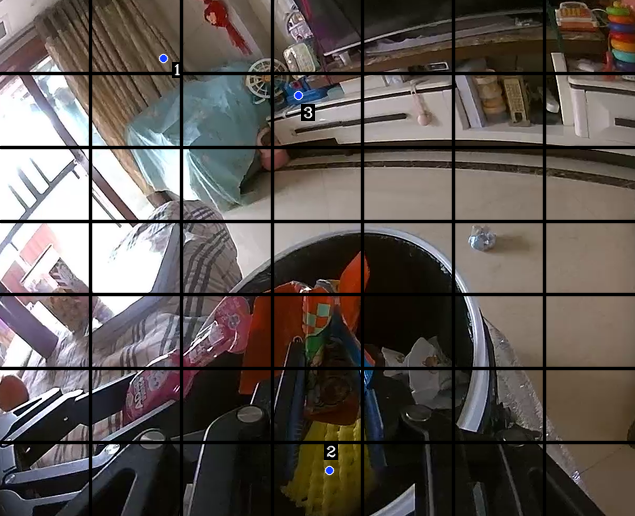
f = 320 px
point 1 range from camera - 214.3 centimeters
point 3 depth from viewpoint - 157.7 centimeters
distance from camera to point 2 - 15.4 centimeters
